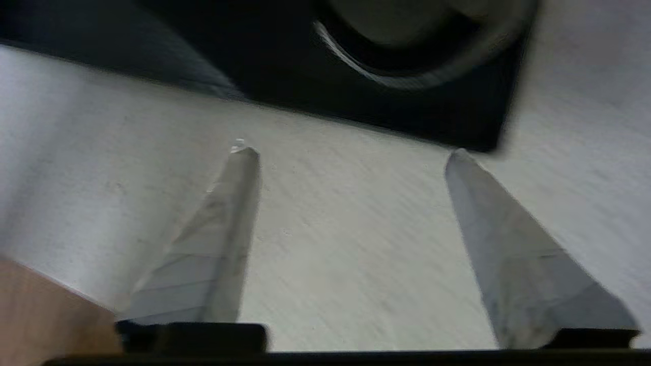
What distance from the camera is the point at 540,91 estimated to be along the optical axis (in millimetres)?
155

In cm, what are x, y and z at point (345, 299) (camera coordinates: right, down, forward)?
(0.9, 5.8, 16.9)

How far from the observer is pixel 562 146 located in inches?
5.89

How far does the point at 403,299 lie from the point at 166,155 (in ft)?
0.535

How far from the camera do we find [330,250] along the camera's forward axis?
0.570 feet

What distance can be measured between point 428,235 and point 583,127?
83 mm

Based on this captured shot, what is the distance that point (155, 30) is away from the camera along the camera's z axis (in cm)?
22.0

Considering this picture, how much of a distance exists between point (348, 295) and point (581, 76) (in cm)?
15.0

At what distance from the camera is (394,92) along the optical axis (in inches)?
6.79

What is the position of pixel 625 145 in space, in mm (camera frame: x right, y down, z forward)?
(128, -18, 142)

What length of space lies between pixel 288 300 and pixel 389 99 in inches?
4.67

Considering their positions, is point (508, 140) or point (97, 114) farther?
point (97, 114)

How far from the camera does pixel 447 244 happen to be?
0.159 meters

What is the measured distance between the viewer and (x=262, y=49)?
7.72 inches

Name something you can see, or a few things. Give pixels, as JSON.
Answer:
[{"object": "cup", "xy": [407, 30]}]

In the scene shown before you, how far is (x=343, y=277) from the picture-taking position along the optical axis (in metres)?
0.170

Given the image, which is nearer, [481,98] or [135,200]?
[481,98]

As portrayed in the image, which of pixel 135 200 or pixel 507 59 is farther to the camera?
pixel 135 200
